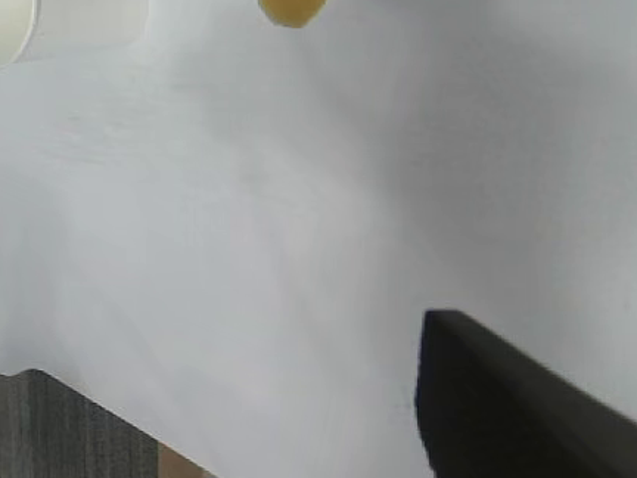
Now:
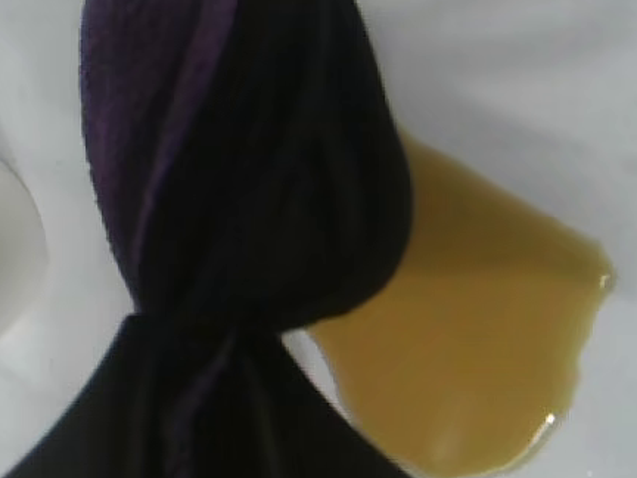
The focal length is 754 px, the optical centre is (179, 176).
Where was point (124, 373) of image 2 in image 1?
on the gripper
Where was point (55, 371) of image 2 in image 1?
[143, 53]
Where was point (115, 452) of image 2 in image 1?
on the gripper
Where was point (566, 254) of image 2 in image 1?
out of view
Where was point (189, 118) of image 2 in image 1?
out of view
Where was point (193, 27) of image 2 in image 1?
out of view
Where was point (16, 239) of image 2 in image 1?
out of view
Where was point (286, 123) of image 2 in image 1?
out of view
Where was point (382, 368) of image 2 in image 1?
out of view
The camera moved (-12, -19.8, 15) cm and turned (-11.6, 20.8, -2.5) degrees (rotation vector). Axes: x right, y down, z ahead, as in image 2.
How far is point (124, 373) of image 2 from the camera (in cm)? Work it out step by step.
Same point in image 1: it moves with the camera, so can't triangulate
Depth ~ 9.7 cm
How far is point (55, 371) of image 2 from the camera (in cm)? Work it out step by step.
Same point in image 1: (143, 53)
Lens distortion: small
Without the rotation = (143, 53) rotated by (11.6, -20.8, 2.5) degrees = (-151, -141)
Disparity in y = -141 - 371 = -512 px
Pixels from centre = -141 - 176 = -317 px
Depth = (focal length * move down - pixels from centre * move ahead) / disparity = (754 * (-19.8) - (-317) * 15) / (-512) = (-14929.2 - (-4755)) / (-512) = -10174.2 / (-512) = 19.9 cm
